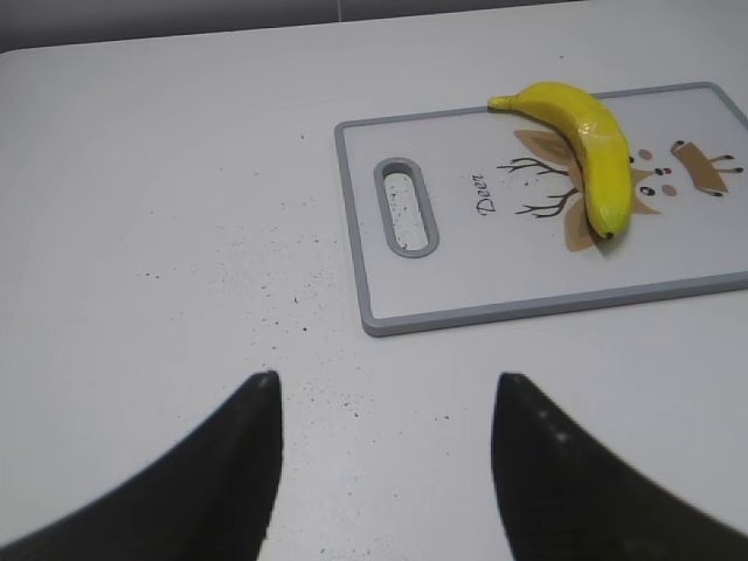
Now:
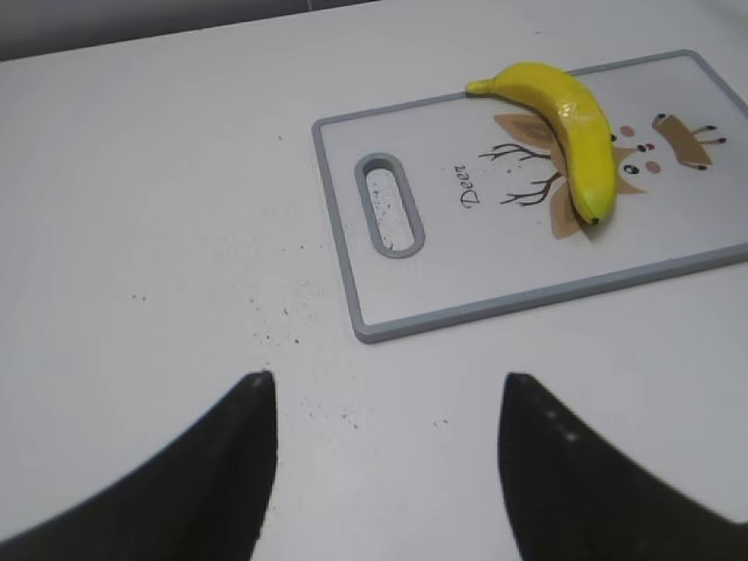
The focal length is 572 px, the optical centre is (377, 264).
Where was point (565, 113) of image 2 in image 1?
[584, 131]
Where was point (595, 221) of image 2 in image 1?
[609, 236]
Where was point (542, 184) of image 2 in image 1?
[559, 198]
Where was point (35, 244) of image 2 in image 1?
[56, 218]
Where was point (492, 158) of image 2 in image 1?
[510, 170]
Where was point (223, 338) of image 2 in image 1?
[232, 321]
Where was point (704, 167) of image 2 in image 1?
[720, 194]
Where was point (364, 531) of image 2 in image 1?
[357, 519]
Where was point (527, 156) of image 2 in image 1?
[545, 170]
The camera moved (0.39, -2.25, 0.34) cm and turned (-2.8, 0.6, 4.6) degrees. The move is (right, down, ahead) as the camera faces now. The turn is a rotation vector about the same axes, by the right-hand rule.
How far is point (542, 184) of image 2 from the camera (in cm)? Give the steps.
Same point in image 1: (559, 198)
Lens distortion: small
With the camera's turn undone = (559, 198) rotated by (2.8, -0.6, -4.6) degrees = (547, 156)
Disparity in y = 156 - 184 = -28 px
Pixels from centre = 156 - 264 = -108 px
Depth = (focal length * move down - pixels from centre * move ahead) / disparity = (572 * (-2.25) - (-108) * 0.34) / (-28) = (-1287 - (-36.72)) / (-28) = -1250.28 / (-28) = 44.7 cm
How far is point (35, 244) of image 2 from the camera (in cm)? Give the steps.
Same point in image 1: (56, 218)
Lens distortion: small
With the camera's turn undone = (56, 218) rotated by (2.8, -0.6, -4.6) degrees = (43, 216)
Disparity in y = 216 - 244 = -28 px
Pixels from centre = 216 - 264 = -48 px
Depth = (focal length * move down - pixels from centre * move ahead) / disparity = (572 * (-2.25) - (-48) * 0.34) / (-28) = (-1287 - (-16.32)) / (-28) = -1270.68 / (-28) = 45.4 cm
